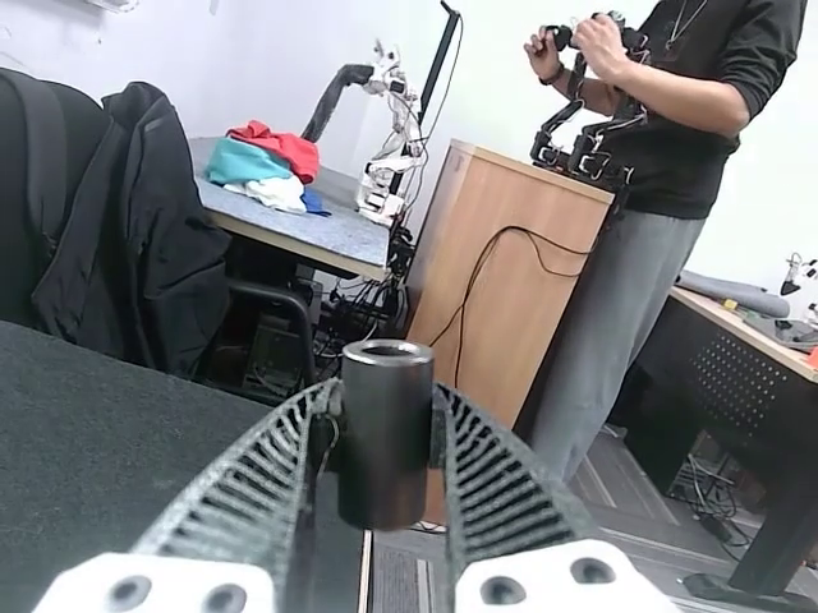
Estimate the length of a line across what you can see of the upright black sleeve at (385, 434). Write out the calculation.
Actual size ≈ 2.1 cm
Edges: (337, 430), (431, 439)
Size in pixels = sqrt((431 - 337)^2 + (439 - 430)^2) = 94 px
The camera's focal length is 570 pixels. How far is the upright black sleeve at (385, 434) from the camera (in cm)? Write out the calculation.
Distance = focal length * actual size / size in pixels = 570 * 2.1 / 94 = 12.7 cm
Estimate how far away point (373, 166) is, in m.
1.134
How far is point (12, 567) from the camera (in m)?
0.231
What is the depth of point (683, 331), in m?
1.525
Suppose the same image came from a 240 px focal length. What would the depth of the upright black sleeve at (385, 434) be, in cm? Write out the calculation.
Distance = focal length * actual size / size in pixels = 240 * 2.1 / 94 = 5.4 cm
